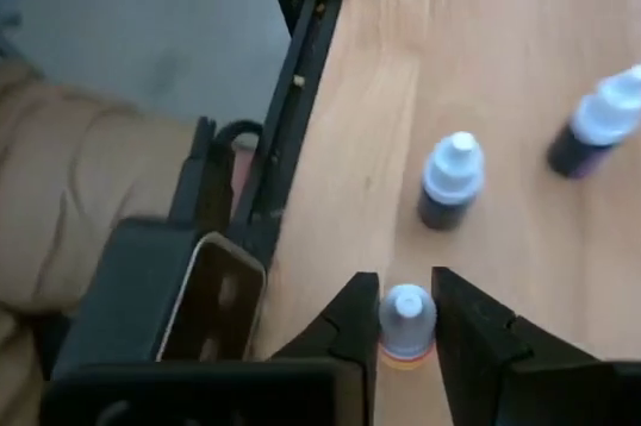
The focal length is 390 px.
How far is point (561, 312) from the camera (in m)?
0.132
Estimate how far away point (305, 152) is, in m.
0.163
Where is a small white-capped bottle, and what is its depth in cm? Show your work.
Pixel: (607, 118)
Edge pixels: (583, 97), (623, 140)
Span in the image = √((623 − 583)² + (140 − 97)²) = 59 px
Physical span ≈ 1.9 cm
Depth = focal length × physical span ÷ span in the image = 390 × 1.9 ÷ 59 = 12.6 cm
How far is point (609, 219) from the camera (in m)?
0.144
